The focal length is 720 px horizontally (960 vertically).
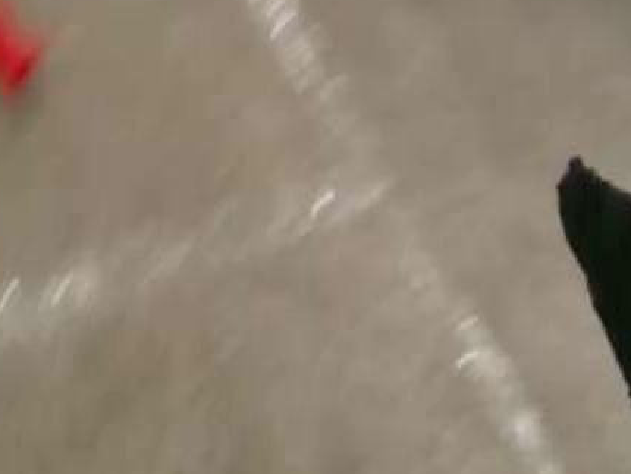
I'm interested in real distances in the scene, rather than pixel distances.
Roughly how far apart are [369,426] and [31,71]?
0.388 metres

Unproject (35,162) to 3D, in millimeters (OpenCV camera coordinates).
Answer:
(-241, -48, 590)

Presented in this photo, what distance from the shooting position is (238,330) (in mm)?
610

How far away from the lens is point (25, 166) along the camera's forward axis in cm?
58.3

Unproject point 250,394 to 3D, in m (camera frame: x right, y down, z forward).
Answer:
(-0.055, 0.095, 0.586)

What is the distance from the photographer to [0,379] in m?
0.488

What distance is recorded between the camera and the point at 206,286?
615 millimetres

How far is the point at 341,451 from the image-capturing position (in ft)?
1.975

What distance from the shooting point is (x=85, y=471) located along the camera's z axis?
0.488 m

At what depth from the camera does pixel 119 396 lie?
0.528 m

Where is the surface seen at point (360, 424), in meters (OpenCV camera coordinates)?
(0.035, 0.119, 0.625)

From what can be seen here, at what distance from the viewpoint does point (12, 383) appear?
490mm

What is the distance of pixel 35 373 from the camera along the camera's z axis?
0.503 m

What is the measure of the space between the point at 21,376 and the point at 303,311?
0.840 ft

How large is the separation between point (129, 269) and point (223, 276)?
0.086 meters
